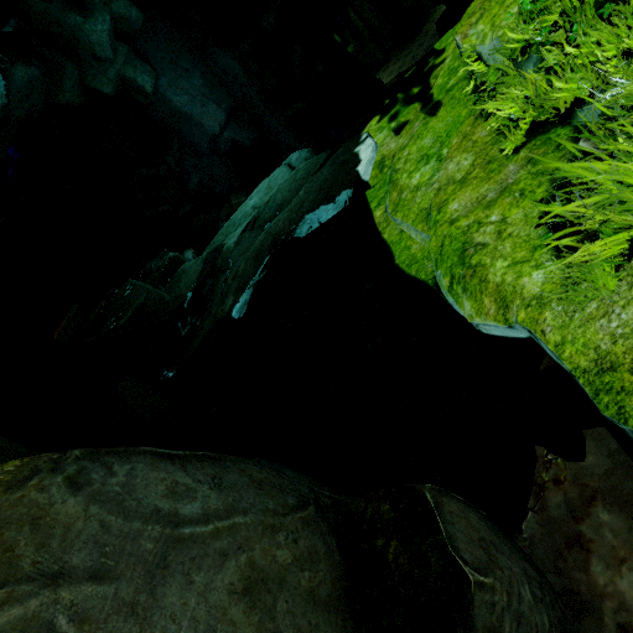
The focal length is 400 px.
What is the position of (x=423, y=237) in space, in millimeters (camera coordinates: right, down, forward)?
(1193, -888, 4352)

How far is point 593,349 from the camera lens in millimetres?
2072

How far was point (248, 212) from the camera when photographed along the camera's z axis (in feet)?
44.3

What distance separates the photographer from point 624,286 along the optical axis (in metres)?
1.99

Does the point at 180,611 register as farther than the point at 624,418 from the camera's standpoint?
No

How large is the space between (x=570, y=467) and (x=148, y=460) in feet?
7.32

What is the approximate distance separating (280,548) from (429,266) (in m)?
3.14

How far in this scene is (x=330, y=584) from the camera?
5.69 feet

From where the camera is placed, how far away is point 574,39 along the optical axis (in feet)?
8.67

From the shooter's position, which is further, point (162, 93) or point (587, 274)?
point (162, 93)

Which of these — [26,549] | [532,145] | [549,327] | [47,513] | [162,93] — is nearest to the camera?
[26,549]

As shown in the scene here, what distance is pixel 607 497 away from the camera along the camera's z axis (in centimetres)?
191

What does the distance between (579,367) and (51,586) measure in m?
2.47

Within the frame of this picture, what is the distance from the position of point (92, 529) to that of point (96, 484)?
184 millimetres

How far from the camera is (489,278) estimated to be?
2.84 m

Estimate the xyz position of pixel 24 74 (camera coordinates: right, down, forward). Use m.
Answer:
(-10.36, -8.61, 14.34)

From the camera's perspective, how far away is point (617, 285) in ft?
6.39

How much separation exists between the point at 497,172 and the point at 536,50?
3.14 feet

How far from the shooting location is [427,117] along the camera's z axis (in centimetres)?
549

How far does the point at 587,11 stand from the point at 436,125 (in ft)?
8.83

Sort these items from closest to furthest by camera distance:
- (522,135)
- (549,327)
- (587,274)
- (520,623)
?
(520,623)
(587,274)
(549,327)
(522,135)

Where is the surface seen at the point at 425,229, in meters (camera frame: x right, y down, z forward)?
(1.21, -0.97, 4.33)

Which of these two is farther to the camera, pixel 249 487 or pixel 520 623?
pixel 249 487
